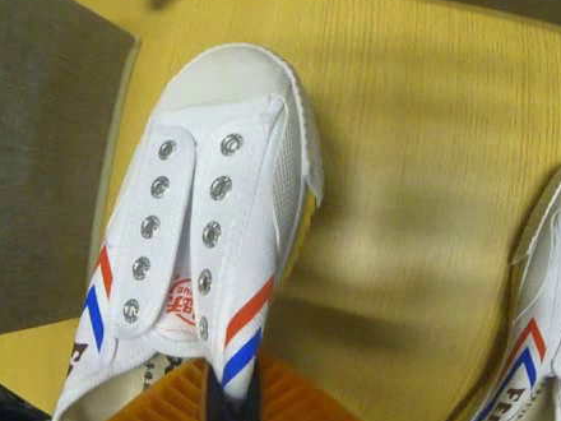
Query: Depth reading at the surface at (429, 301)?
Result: ~25.6 cm
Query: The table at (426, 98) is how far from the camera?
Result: ~26.1 cm
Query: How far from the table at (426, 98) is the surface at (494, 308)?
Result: ~16.4 cm
